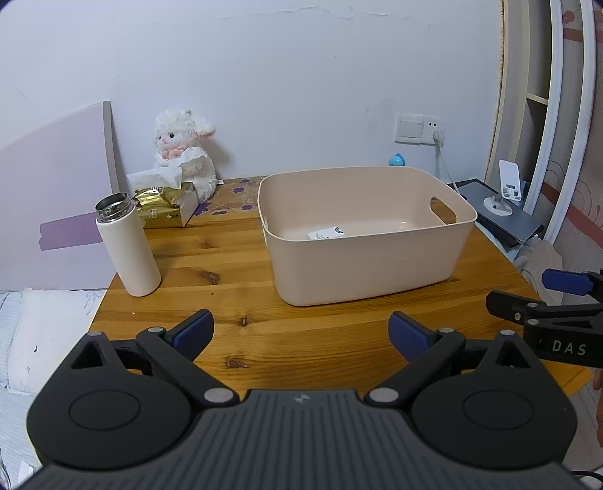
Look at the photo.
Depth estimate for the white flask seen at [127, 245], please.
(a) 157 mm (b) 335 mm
b

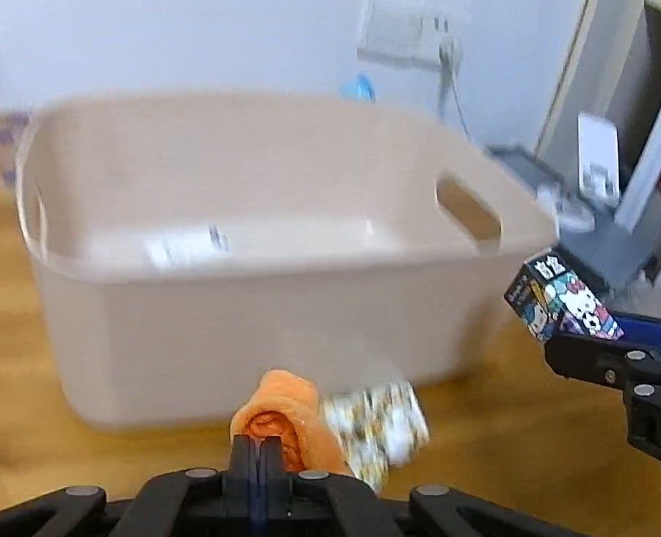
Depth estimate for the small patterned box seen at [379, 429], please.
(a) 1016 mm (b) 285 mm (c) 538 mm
b

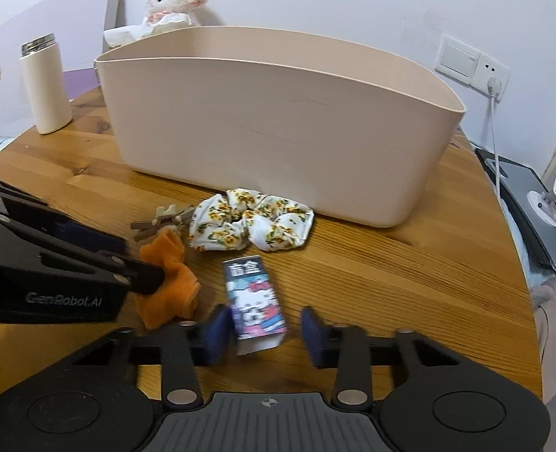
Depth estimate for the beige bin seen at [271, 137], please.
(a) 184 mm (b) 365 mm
a

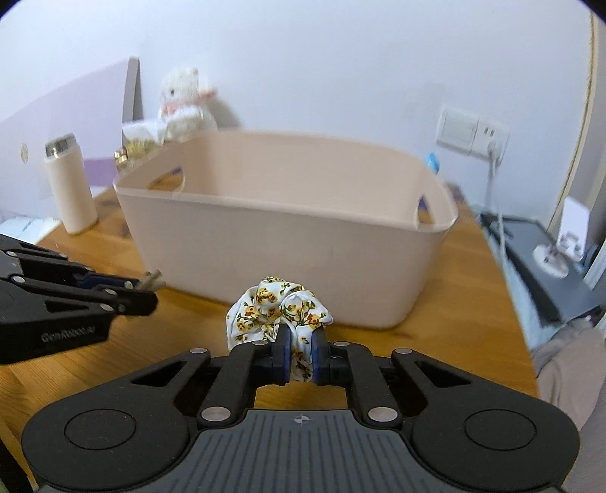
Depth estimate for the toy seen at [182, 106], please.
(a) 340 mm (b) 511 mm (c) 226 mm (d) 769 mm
b

